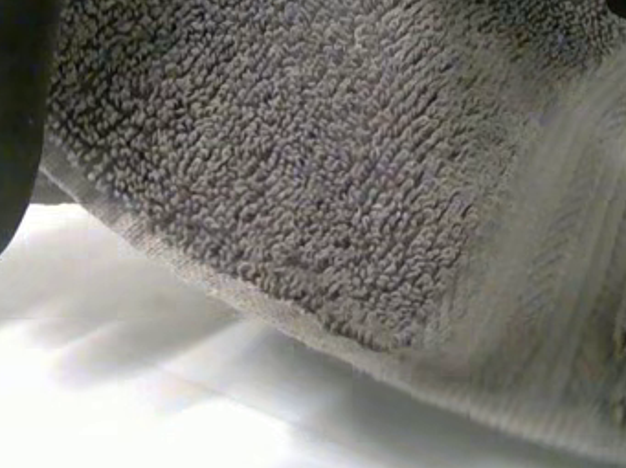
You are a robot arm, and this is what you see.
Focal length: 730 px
depth at point [202, 445]: 21 centimetres
point [6, 360] depth value: 26 centimetres
point [256, 443] z distance from camera: 21 centimetres
point [241, 443] z-depth: 21 centimetres
point [290, 452] depth estimate: 20 centimetres
direct distance point [202, 445]–point [290, 452]: 3 centimetres
